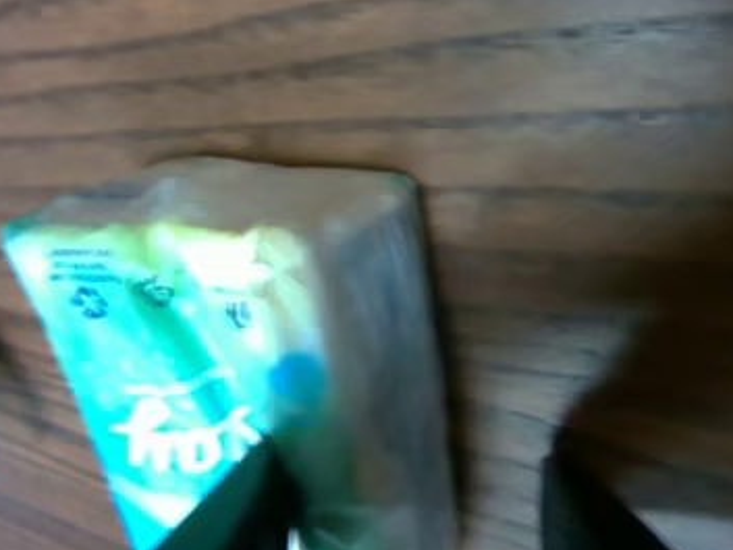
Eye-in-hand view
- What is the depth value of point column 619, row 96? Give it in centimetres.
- 6.9 cm
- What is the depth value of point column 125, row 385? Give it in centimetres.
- 9.2 cm
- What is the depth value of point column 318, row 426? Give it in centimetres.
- 8.1 cm
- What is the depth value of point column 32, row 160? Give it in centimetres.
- 12.5 cm
